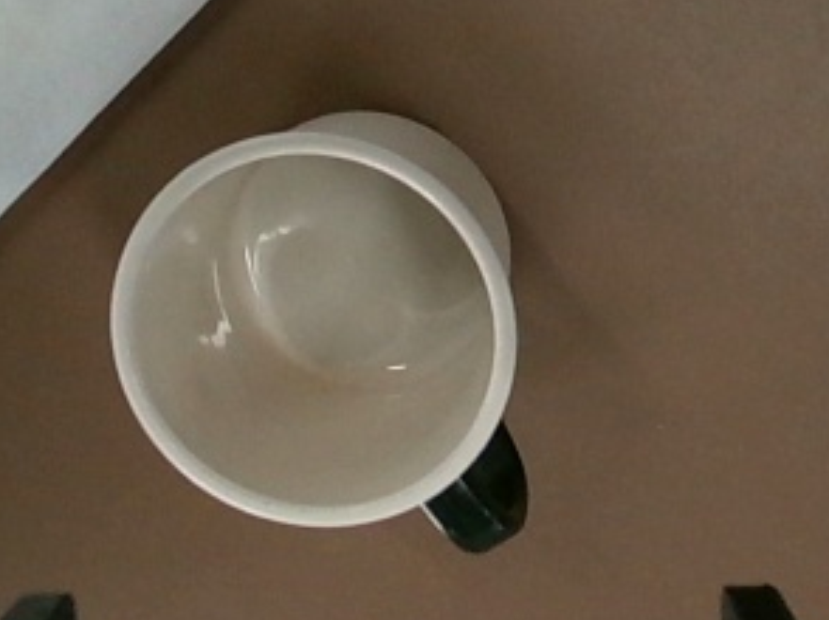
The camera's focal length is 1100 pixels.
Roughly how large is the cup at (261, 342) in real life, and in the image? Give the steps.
Actual size ≈ 9.4 cm
Endpoints: (115, 352), (515, 325)
Size in the image = sqrt((515 - 115)^2 + (352 - 325)^2) = 401 px
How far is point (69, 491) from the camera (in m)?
0.358
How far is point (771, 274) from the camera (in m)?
0.330
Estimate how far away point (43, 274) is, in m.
0.344
